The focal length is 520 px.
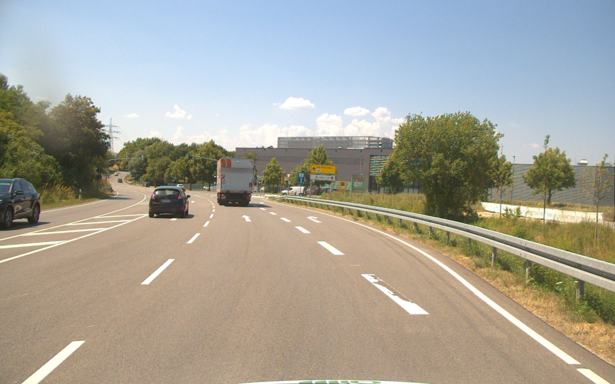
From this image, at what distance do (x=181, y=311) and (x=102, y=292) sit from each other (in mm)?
1740

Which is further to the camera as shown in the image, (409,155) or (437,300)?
(409,155)

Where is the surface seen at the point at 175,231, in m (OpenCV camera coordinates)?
(-4.66, 1.37, 17.52)

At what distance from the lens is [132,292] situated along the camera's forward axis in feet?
24.4

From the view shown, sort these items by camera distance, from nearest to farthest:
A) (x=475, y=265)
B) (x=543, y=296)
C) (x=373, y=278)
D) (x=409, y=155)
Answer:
1. (x=543, y=296)
2. (x=373, y=278)
3. (x=475, y=265)
4. (x=409, y=155)

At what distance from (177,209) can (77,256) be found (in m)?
12.9

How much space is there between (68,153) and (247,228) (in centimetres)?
4197

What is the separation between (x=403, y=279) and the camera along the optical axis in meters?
8.99

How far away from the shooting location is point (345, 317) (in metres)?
6.24

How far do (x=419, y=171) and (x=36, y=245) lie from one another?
29.6 m

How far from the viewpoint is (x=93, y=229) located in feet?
58.3

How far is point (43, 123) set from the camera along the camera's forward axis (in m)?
49.2

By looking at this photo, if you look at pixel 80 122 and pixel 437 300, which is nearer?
pixel 437 300

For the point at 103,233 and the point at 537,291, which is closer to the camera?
the point at 537,291

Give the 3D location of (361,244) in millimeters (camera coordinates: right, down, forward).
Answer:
(1384, 1508, 14702)

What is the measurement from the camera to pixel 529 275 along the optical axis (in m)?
8.84

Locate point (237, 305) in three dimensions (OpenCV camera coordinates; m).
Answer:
(-1.00, 1.49, 6.91)

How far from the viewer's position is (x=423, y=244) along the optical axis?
1528cm

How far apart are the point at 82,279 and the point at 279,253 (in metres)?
4.79

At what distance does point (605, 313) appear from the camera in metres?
6.59

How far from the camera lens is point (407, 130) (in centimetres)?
3603

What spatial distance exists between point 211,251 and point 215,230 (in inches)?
226

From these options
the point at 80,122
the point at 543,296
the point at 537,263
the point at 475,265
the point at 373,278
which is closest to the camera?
the point at 543,296
